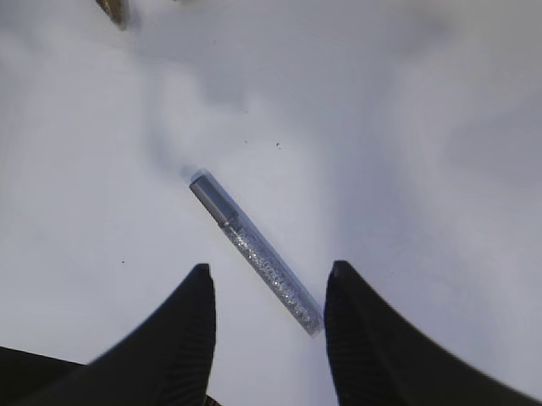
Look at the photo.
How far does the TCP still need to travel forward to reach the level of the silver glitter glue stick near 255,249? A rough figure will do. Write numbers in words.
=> twelve centimetres
